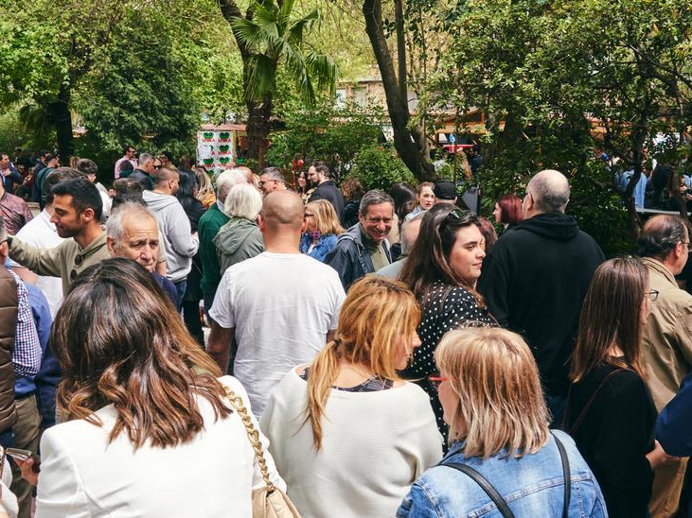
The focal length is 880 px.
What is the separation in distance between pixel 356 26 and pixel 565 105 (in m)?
15.5

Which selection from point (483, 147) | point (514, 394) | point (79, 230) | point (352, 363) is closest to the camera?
point (514, 394)

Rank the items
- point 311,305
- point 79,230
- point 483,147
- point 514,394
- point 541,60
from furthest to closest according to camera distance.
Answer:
1. point 483,147
2. point 541,60
3. point 79,230
4. point 311,305
5. point 514,394

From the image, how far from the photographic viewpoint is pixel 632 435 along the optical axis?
303cm

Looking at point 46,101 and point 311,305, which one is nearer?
point 311,305

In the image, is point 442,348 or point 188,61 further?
point 188,61

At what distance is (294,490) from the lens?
271 centimetres

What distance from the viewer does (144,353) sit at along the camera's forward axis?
2.28 metres

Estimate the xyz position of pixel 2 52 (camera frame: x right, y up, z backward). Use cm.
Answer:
(-747, 451, -1970)

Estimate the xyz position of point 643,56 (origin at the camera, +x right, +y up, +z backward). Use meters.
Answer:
(2.93, 2.00, -8.53)

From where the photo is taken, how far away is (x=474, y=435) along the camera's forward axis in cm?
207

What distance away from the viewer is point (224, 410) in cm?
227

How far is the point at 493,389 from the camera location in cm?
210

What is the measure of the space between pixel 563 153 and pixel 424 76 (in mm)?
5922

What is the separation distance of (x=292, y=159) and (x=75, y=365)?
13129 mm

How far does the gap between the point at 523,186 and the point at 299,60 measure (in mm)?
6638

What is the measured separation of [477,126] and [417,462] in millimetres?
10305

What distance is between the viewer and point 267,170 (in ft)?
27.6

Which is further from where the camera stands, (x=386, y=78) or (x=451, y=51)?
(x=386, y=78)

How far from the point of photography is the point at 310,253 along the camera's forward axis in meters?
6.47

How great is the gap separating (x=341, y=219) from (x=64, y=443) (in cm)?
731

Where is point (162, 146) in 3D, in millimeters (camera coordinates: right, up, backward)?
(-4821, 2981, -23552)

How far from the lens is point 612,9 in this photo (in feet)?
27.1
